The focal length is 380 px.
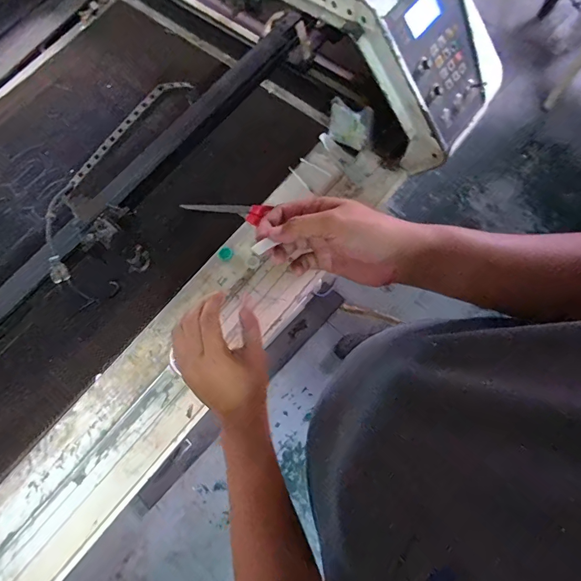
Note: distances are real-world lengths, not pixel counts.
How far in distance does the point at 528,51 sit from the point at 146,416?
2.210 meters

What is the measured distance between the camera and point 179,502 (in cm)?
144.1

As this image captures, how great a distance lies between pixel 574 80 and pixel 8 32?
2.321 metres

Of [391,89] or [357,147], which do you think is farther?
[357,147]

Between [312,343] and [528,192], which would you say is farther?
[528,192]

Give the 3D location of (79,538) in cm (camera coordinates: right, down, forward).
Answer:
(-35.3, 41.3, 64.4)

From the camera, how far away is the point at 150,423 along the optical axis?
686 mm

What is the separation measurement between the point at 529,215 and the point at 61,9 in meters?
1.929

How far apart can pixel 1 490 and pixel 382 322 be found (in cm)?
124.3

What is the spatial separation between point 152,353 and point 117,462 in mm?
190

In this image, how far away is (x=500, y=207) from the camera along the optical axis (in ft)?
5.827

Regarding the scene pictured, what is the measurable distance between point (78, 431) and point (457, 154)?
71.39 inches

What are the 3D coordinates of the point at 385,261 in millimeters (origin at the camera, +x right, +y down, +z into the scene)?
(94, -29, 384)

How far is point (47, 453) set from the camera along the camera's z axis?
2.207ft

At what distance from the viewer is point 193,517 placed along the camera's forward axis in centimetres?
142.8

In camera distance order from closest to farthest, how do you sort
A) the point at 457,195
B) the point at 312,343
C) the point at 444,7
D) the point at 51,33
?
the point at 444,7, the point at 51,33, the point at 312,343, the point at 457,195

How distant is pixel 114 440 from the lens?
67.2 centimetres

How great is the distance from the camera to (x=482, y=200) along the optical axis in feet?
5.825

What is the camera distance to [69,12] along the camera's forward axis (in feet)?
3.320

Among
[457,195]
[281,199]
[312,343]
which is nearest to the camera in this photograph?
[281,199]

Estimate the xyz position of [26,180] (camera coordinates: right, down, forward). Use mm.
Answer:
(-599, -250, 827)

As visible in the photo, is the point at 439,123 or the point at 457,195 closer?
the point at 439,123

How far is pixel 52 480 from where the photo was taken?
661 mm
